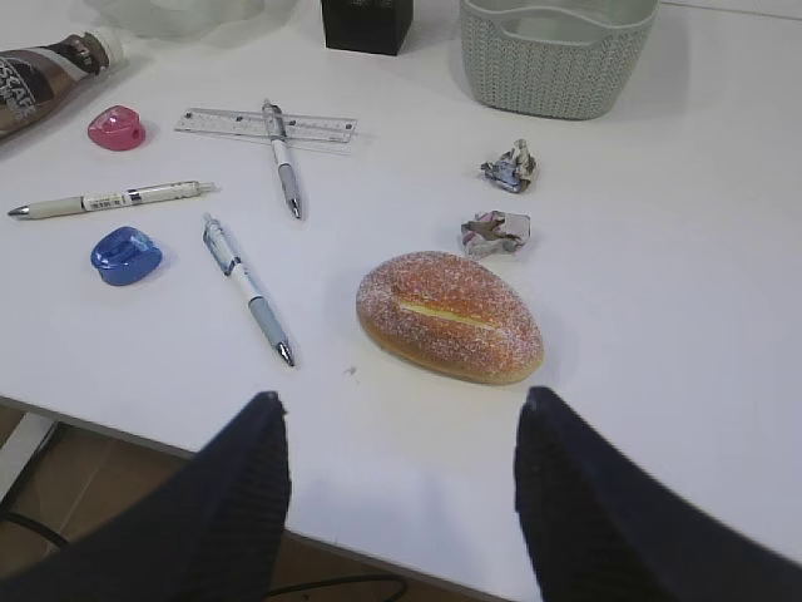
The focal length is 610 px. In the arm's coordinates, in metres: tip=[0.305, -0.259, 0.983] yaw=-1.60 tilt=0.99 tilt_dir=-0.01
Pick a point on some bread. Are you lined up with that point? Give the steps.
Bread: pixel (439, 310)
Going straight down, the gripper lands at: (401, 567)
Error right in the picture ≈ 0.023 m
Error up in the picture ≈ 0.122 m
Picture right, in the arm's axes = (cos(yaw), sin(yaw)) = (cos(-1.60), sin(-1.60)) = (-0.029, -1.000)
Picture up, in the arm's axes = (-sin(yaw), cos(yaw)) = (1.000, -0.029)
Move = error right × picture right + error up × picture up = 0.023 × (-0.029, -1.000) + 0.122 × (1.000, -0.029) = (0.121, -0.027) m
New position = tip + move = (0.305, -0.259) + (0.121, -0.027) = (0.426, -0.286) m
Length of the move = √(0.121² + (-0.027)²) = 0.124 m
Lined up (within 0.02 m)? 0.124 ≥ 0.02, so no
